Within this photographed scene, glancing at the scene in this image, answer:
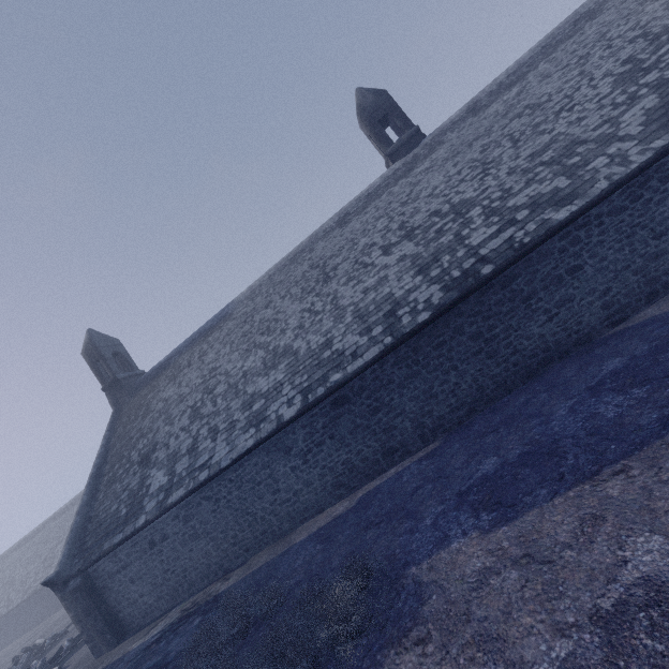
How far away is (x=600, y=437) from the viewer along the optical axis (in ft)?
17.5

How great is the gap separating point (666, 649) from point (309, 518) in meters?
9.04

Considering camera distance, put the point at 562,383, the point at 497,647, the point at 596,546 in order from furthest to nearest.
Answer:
the point at 562,383, the point at 596,546, the point at 497,647

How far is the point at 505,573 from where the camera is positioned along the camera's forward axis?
4.30 meters

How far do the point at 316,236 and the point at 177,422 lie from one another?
1020 centimetres

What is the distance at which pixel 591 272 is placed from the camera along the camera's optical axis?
853 cm

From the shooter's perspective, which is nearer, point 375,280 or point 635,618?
point 635,618

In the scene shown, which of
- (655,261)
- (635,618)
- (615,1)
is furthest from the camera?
(615,1)

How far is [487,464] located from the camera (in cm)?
677

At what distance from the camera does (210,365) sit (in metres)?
15.0

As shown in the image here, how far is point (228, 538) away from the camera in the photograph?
1112 cm

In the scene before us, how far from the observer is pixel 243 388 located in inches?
492

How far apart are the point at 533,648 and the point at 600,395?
4.66m

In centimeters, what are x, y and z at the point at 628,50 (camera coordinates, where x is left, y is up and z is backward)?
(-915, 882, -1062)

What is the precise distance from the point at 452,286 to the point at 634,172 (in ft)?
15.6

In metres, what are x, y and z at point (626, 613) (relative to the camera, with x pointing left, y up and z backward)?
(-2.62, -2.50, -3.09)

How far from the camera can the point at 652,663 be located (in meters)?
2.70

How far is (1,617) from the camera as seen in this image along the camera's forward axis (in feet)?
116

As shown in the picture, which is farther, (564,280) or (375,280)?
(375,280)

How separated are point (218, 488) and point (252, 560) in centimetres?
240

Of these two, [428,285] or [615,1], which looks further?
[615,1]

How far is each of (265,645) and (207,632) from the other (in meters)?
2.81

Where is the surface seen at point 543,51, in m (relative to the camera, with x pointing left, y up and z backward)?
(-8.40, 11.40, -13.77)
